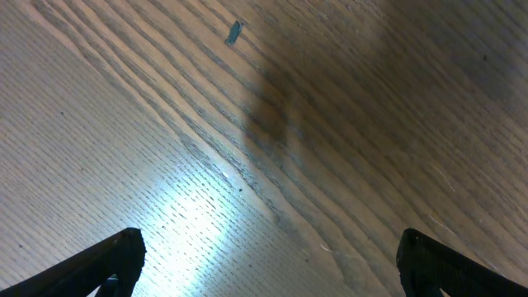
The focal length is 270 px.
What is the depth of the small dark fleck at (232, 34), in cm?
16.2
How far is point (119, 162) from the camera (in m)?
0.179
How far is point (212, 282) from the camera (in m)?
0.187
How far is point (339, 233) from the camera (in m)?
0.178
